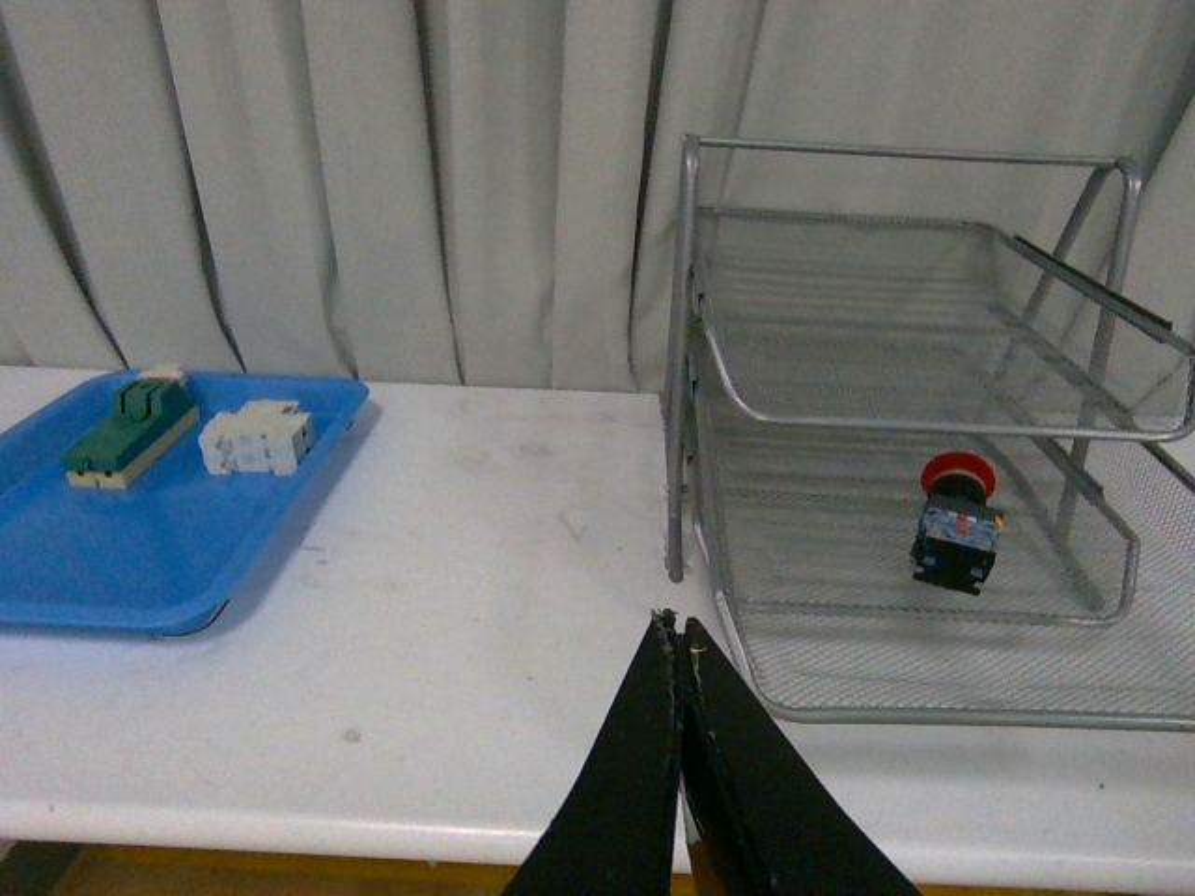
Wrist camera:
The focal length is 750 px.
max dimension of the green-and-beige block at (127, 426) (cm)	12.0
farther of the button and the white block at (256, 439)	white block
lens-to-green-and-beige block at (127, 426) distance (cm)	60.0
